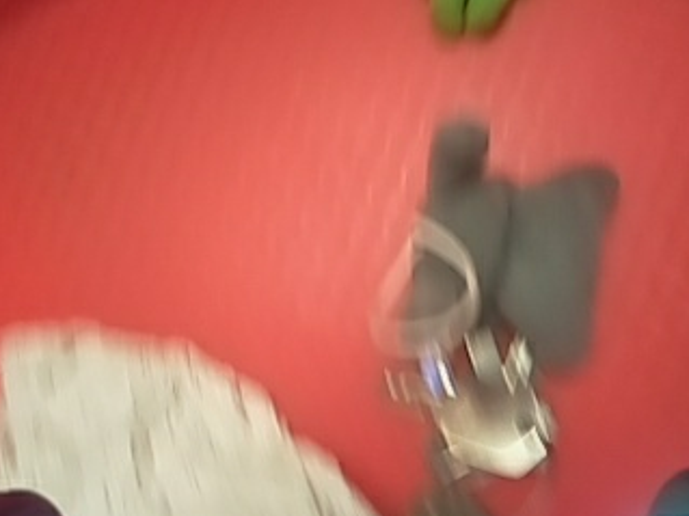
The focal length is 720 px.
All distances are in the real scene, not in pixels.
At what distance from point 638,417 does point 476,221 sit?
0.085m

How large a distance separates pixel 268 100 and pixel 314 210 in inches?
1.55

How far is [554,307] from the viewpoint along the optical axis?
0.666 feet

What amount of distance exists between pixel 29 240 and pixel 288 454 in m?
0.114

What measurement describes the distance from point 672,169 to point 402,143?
83 millimetres

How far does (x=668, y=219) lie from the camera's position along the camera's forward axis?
0.218 meters

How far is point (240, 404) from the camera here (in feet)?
0.736

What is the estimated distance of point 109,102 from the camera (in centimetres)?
23.8

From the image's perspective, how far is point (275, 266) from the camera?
22.9 centimetres

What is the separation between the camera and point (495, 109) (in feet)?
0.741

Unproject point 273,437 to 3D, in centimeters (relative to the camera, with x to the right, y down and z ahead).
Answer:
(-2.2, 5.5, 21.9)

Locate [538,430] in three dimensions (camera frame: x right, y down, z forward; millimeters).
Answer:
(59, 52, 214)

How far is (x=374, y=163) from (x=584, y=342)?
0.084 metres

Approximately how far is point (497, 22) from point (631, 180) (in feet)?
0.213

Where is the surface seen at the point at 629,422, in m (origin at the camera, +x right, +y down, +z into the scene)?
(0.087, 0.050, 0.214)

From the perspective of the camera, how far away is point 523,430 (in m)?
0.214

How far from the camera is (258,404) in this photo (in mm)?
224

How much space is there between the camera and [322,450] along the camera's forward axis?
0.223 m
